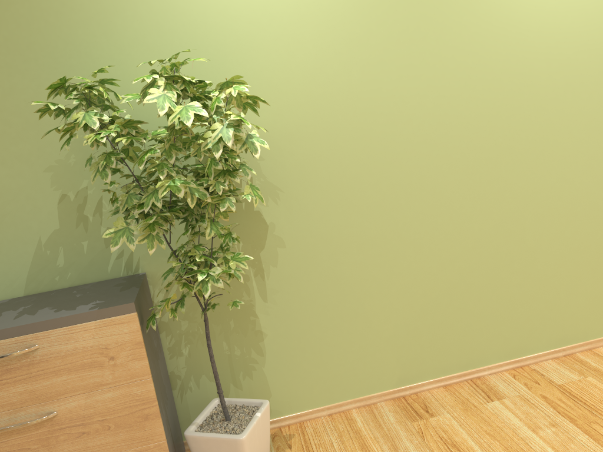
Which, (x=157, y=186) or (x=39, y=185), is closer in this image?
(x=157, y=186)

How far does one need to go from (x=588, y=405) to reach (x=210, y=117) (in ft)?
7.39

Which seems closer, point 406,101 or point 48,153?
point 48,153

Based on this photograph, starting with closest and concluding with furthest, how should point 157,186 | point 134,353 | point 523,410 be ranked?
1. point 157,186
2. point 134,353
3. point 523,410

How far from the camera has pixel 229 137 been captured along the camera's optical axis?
190 cm

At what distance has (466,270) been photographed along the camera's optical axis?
2843 millimetres

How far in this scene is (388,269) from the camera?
9.04 feet

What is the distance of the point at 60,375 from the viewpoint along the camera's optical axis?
205 cm

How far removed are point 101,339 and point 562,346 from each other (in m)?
2.52

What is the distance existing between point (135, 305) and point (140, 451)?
2.04ft

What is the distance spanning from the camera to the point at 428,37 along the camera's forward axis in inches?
102

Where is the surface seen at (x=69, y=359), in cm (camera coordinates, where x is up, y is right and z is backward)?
(-52, -91, -205)

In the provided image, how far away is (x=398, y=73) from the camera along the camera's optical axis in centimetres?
259

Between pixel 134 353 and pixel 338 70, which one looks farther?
pixel 338 70

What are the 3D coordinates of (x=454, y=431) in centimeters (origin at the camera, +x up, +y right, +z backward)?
(-99, 74, -252)

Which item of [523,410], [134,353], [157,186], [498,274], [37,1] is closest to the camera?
[157,186]

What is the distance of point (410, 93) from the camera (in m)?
2.62

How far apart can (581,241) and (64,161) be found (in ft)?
9.00

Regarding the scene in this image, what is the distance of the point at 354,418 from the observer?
275 centimetres

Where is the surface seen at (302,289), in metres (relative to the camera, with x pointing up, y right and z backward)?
(-0.33, 0.01, -2.68)

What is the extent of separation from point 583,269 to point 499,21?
1466 millimetres

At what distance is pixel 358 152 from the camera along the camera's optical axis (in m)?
2.62

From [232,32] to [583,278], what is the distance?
2.35m
